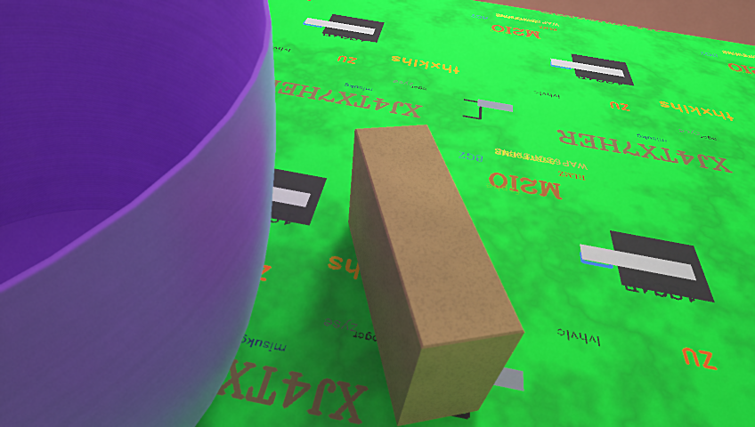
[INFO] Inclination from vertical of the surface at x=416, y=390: 0°
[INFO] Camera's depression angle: 46°
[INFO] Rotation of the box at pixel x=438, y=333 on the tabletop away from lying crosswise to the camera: 78°
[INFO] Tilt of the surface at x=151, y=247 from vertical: 1°
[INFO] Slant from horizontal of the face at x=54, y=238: 0°
